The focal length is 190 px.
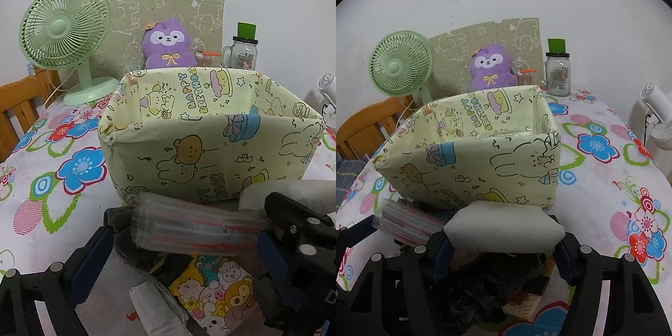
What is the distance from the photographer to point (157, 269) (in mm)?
121

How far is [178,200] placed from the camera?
11.4 centimetres

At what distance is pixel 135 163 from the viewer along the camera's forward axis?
5.02 inches

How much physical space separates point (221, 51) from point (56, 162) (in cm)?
58.5

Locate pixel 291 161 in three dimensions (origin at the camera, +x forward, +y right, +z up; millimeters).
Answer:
(151, 118, 8)

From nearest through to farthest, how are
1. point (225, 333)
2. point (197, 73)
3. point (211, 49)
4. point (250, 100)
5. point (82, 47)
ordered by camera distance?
point (225, 333), point (197, 73), point (250, 100), point (82, 47), point (211, 49)

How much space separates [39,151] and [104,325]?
11.96 inches

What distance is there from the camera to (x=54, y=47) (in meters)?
0.276

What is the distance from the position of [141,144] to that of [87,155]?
17.6 centimetres

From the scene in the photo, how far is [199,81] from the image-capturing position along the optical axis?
0.235 meters

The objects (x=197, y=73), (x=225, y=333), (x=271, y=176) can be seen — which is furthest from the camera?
(x=197, y=73)

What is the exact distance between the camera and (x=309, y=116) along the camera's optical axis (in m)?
0.139

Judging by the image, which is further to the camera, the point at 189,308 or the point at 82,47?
the point at 82,47

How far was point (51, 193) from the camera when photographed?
21.0cm

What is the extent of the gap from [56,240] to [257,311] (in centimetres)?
20.2

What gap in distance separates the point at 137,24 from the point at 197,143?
0.548m

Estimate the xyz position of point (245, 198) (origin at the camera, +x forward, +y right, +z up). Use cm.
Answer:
(14.1, 6.3, -2.5)

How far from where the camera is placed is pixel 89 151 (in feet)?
0.880

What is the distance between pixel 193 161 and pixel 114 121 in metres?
0.068

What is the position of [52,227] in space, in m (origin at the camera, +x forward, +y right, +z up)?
(0.173, -0.132, -0.065)

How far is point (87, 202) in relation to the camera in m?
0.197

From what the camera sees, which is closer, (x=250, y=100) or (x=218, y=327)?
(x=218, y=327)

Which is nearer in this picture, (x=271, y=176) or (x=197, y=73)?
(x=271, y=176)
